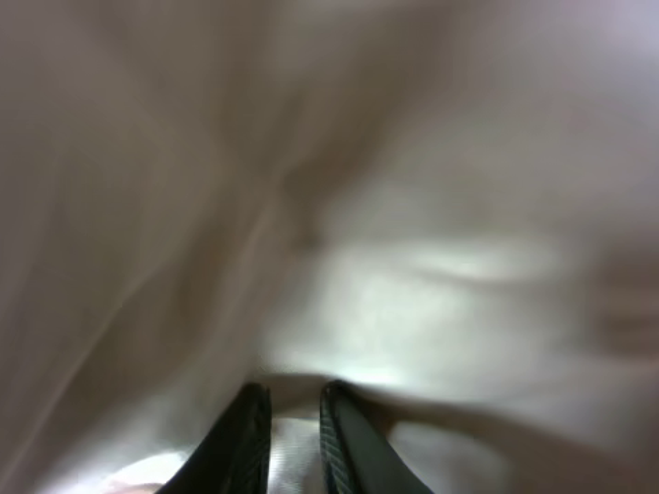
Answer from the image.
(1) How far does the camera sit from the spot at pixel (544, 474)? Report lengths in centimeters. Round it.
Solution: 8
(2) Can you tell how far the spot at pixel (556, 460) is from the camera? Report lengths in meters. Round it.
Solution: 0.08
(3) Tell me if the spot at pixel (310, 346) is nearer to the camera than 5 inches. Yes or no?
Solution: yes
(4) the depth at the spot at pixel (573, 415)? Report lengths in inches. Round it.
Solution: 3
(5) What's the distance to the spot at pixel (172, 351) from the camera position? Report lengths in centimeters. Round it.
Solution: 10
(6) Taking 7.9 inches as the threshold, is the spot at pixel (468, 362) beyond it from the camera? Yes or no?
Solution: no
